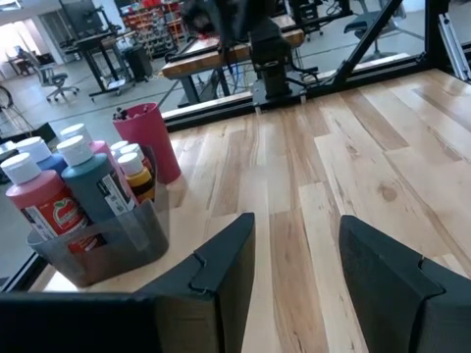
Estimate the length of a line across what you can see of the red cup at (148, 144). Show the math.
Physical size ≈ 14.1 cm
Edges: (132, 108), (166, 183)
Apparent size = √((166 - 132)² + (183 - 108)²) = 82 px
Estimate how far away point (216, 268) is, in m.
0.07
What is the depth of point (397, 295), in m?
0.07
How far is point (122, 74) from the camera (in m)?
5.18
